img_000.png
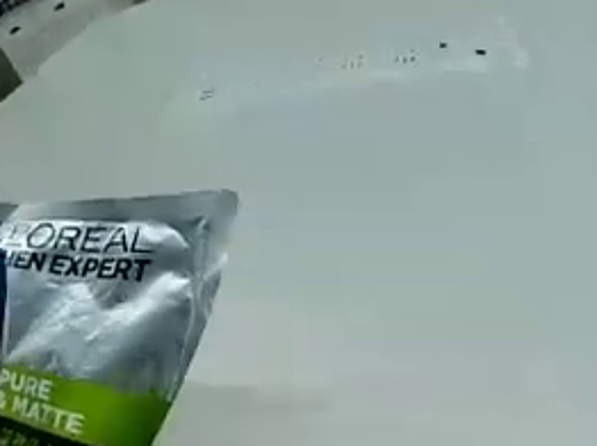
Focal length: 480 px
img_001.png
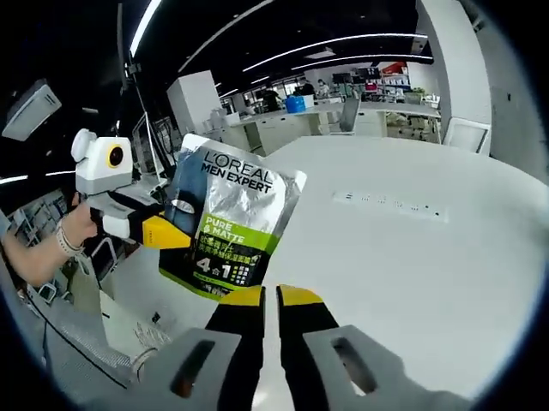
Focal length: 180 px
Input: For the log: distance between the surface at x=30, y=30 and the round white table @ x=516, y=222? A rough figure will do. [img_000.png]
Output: Estimated: 116 inches.
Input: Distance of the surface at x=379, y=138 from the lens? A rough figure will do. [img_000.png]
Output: The surface at x=379, y=138 sits about 11 inches away.
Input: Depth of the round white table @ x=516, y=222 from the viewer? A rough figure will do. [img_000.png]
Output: 8 inches from the camera.
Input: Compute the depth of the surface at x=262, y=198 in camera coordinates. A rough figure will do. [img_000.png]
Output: Depth: 10 inches.
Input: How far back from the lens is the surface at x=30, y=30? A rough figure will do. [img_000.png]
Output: 94 inches or so.
